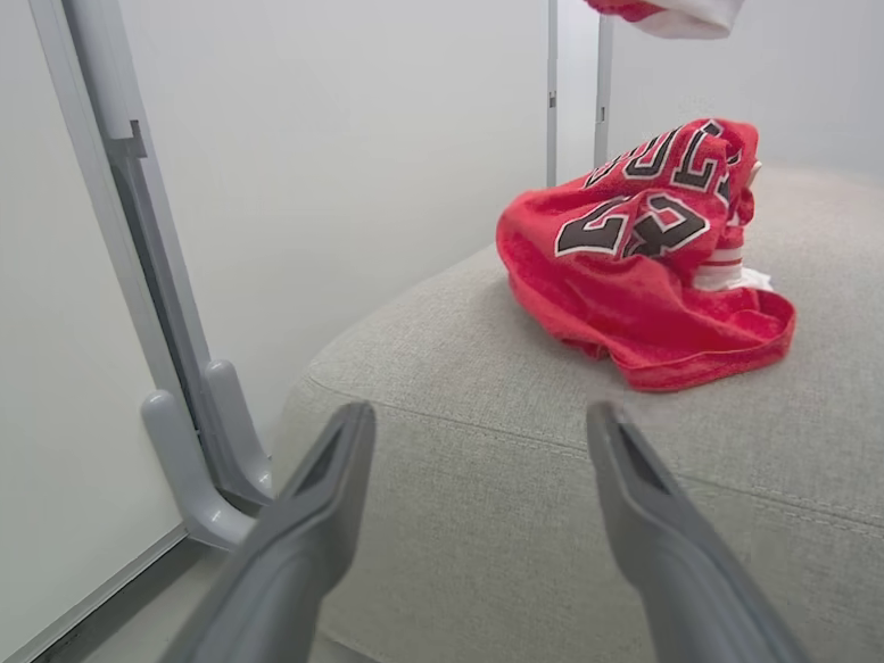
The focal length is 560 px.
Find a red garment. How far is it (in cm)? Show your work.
Pixel: (610, 238)
Edges: (520, 303), (742, 239)
Span in the image = √((742 - 520)² + (303 - 239)²) = 231 px
Actual span ≈ 14.4 cm
Depth = focal length × actual span / span in the image = 560 × 14.4 / 231 = 34.9 cm
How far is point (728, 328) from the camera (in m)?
0.316
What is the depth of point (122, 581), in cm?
57.8
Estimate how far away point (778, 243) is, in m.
0.484
